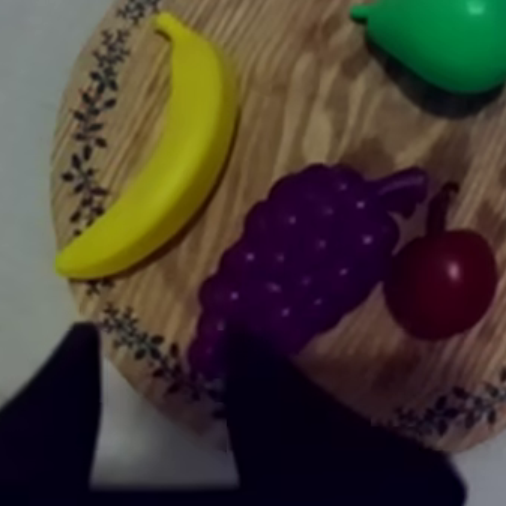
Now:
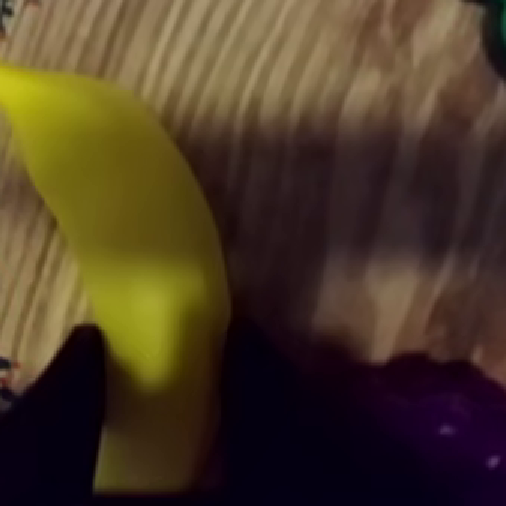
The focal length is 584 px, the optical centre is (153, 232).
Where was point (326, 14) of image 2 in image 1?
[291, 28]
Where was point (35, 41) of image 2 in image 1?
[152, 30]
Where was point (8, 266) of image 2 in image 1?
[119, 135]
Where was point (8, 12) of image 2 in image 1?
[140, 16]
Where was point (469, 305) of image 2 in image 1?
[356, 161]
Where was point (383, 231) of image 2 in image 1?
[311, 124]
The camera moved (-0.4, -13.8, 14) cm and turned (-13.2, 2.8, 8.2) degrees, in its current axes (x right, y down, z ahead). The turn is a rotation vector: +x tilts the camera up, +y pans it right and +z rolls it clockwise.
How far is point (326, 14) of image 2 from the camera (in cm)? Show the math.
Same point in image 1: (291, 28)
Lens distortion: too large to triangulate
Estimated depth ≈ 14.5 cm
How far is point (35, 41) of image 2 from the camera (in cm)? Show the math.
Same point in image 1: (152, 30)
Lens distortion: too large to triangulate
Estimated depth ≈ 16.3 cm
